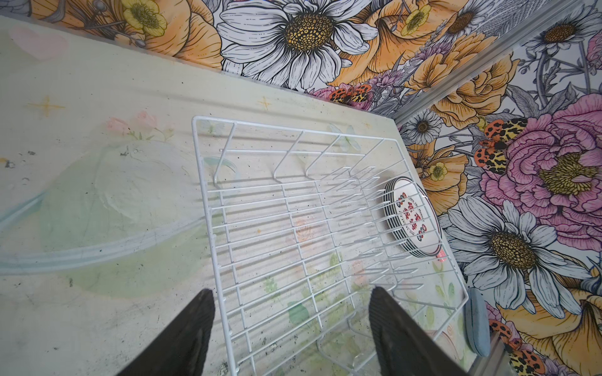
Input: Can you tell if the point at x=303, y=29 is closer to the camera than the point at x=499, y=157?
A: No B: Yes
Output: B
Input: Is the distance from the camera to the point at x=212, y=63 smaller than the distance from the camera to the point at x=525, y=129?
A: Yes B: No
Output: A
Input: Is the point at x=64, y=354 further back in the scene than the point at x=526, y=186?
A: Yes B: No
Output: B
Input: 40cm — is the point at x=464, y=168 closer than that to the camera?
A: No B: Yes
Output: A
Input: Could you work out the distance between the point at x=526, y=186 and the point at x=499, y=157?
A: 9.7cm B: 18.1cm
Output: A
